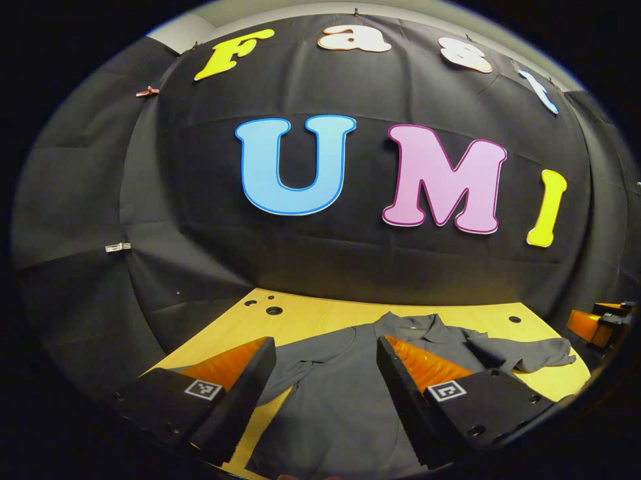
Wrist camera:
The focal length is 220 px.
(1) depth of the spot at (x=358, y=377)
In mm, please.
Solution: 350
(2) Estimate the real-world distance between the spot at (x=358, y=377) and the spot at (x=478, y=193). In mm, please.
Solution: 601
(3) Which one is farther, camera-wise: the spot at (x=185, y=214) or the spot at (x=478, y=193)?
Solution: spot at (x=185, y=214)
(4) what depth is the spot at (x=400, y=202) at
In mm, please.
Solution: 522
